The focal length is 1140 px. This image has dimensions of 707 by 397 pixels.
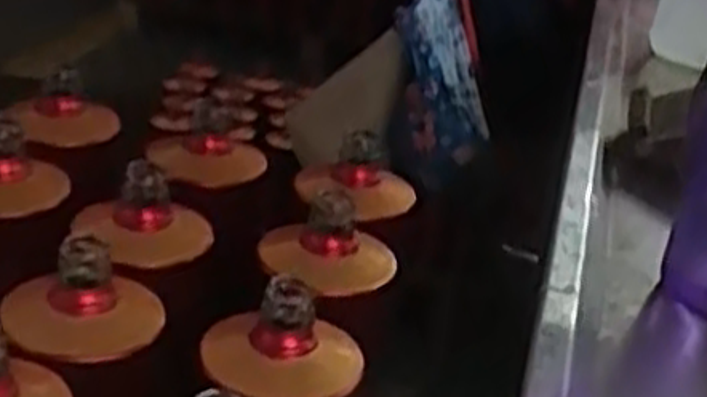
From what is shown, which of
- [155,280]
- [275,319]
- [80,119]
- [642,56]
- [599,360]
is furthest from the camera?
[642,56]

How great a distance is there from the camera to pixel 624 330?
748 millimetres

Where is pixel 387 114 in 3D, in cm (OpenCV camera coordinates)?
(4.2, -10.2, 139.0)

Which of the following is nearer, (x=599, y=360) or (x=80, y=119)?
(x=599, y=360)

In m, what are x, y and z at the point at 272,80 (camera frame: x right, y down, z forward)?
(-0.142, -0.207, 2.011)

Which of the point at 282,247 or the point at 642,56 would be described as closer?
the point at 282,247

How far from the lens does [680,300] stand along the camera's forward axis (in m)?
0.77

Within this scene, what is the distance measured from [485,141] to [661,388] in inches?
29.35

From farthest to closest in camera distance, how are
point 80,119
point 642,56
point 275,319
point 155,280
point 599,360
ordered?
point 642,56, point 80,119, point 599,360, point 155,280, point 275,319

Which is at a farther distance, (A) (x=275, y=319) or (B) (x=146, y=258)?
(B) (x=146, y=258)

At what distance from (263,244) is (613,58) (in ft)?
2.48

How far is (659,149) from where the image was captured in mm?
1000

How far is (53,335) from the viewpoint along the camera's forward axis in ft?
1.79

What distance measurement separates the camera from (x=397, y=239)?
1.42m

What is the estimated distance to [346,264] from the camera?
65.5 centimetres

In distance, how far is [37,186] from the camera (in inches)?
26.63

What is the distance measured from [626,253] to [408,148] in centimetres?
59.8

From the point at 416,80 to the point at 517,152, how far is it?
7.30 inches

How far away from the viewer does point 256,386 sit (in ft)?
1.78

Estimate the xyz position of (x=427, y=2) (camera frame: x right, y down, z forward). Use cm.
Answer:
(8.9, -23.3, 135.5)

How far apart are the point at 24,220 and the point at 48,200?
0.76 inches

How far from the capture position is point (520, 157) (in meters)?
1.47

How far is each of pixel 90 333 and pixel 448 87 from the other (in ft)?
3.03
